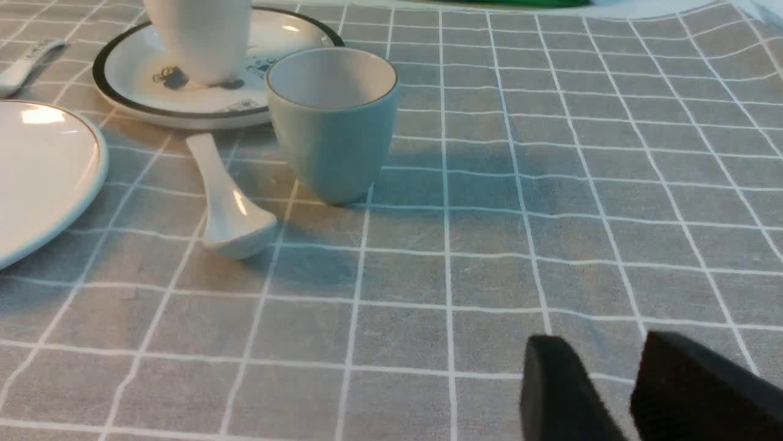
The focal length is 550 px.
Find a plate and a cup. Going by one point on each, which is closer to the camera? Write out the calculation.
Plate: at (142, 83), depth ≈ 42.8 cm
Cup: at (333, 90), depth ≈ 34.0 cm
Compare the depths: 34.0 < 42.8
Answer: cup
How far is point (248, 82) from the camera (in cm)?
44.0
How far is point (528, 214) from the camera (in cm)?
34.7
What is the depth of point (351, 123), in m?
0.290
